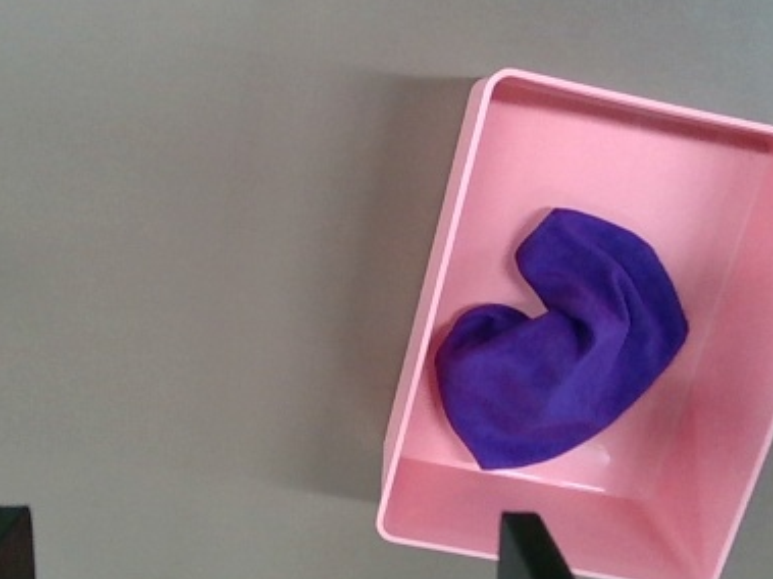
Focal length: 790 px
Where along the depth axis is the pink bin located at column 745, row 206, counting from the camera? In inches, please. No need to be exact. The depth is 23 inches.
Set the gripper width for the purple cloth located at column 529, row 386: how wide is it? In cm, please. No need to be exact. The purple cloth located at column 529, row 386: about 12 centimetres.
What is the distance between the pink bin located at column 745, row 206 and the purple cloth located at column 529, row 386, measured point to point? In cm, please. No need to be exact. It comes to 21 centimetres.
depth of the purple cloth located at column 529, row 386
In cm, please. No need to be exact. About 56 centimetres.
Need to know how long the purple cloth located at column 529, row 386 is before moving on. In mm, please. I make the purple cloth located at column 529, row 386 about 201 millimetres.
